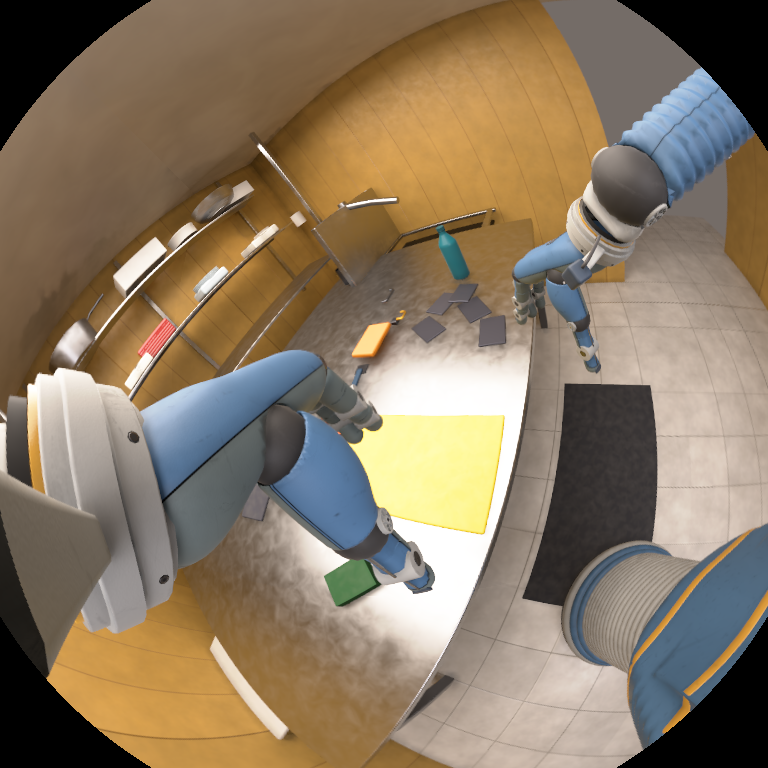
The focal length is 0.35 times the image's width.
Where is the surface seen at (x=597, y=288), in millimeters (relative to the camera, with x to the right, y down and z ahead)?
(1873, -838, 1750)

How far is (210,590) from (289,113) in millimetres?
3269

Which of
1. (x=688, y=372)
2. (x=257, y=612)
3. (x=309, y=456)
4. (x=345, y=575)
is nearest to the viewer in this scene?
(x=309, y=456)

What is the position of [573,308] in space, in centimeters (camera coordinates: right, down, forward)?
(25.6, -10.2, 29.3)

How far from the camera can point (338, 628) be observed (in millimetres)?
501

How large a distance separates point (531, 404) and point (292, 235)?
2.870m

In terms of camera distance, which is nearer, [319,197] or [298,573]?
[298,573]

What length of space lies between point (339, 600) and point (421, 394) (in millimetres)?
679

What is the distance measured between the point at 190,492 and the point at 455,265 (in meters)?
1.311

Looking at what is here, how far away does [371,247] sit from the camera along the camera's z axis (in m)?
1.979

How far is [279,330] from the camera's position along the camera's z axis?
258.8cm

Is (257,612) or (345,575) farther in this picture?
(257,612)

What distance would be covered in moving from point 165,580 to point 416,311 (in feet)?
4.178

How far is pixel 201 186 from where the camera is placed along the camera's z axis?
1.632m

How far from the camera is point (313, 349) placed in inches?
61.18

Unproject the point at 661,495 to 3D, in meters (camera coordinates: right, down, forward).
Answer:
(1.411, 0.567, 0.764)

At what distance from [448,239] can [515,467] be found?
98.9 cm

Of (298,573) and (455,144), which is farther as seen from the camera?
(455,144)

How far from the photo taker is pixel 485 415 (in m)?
0.703

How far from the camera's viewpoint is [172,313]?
5.660ft

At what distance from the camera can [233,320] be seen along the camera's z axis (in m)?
2.189

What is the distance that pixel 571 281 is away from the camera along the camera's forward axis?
0.176 metres

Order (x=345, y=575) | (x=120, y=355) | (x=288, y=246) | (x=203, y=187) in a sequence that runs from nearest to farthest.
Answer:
1. (x=345, y=575)
2. (x=120, y=355)
3. (x=203, y=187)
4. (x=288, y=246)
